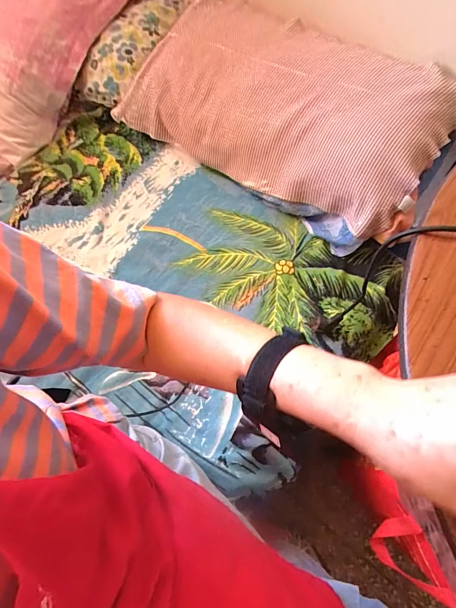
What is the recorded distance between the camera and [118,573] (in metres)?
0.327

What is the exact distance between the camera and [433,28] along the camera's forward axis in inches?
35.53

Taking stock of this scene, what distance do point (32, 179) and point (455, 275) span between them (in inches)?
33.89

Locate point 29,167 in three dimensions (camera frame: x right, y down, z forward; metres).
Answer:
(-0.458, -0.314, 0.813)

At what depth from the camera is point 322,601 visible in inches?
15.22

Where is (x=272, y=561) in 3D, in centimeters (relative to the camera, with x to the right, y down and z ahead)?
(5.5, 31.6, 39.6)

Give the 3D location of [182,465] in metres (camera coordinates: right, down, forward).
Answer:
(-0.067, 0.237, 0.485)

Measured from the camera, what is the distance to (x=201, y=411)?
593 millimetres

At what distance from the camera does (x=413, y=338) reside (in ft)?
1.072

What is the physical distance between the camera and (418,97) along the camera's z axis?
618 mm

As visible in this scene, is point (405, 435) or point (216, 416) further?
point (216, 416)

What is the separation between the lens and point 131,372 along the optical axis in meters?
0.627

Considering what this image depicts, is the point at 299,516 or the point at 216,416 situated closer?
the point at 216,416

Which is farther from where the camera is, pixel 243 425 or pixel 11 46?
pixel 11 46

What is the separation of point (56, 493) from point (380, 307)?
59.0cm

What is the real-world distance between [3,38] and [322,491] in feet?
4.248

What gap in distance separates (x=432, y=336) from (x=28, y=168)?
89.1 centimetres

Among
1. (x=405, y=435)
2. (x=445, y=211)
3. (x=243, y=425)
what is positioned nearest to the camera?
(x=405, y=435)

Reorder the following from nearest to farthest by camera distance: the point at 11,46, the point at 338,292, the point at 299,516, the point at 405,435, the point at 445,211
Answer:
1. the point at 405,435
2. the point at 445,211
3. the point at 338,292
4. the point at 11,46
5. the point at 299,516

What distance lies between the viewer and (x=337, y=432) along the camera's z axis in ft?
0.693

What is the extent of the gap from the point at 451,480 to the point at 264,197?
2.126 feet

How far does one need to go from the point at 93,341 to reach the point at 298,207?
1.776ft

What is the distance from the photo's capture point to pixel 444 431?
0.173 m
